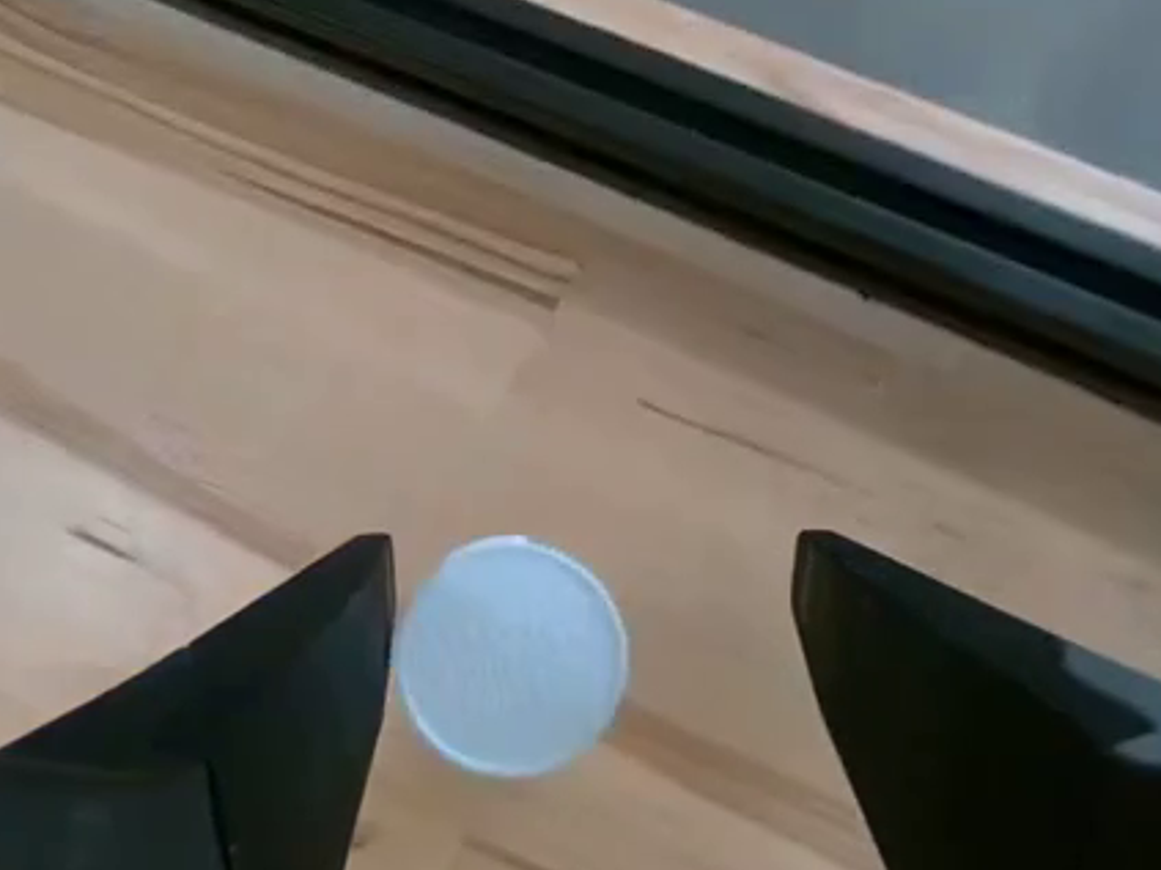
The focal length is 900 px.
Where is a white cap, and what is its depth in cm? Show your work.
Location: (514, 635)
Edges: (460, 763), (565, 554)
Size in the image = √((565 - 460)² + (763 - 554)²) = 234 px
True size ≈ 2.6 cm
Distance from the camera = focal length · true size / size in the image = 900 · 2.6 / 234 = 10.0 cm
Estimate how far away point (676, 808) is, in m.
0.15
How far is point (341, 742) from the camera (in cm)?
8.4
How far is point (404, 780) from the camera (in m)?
0.16
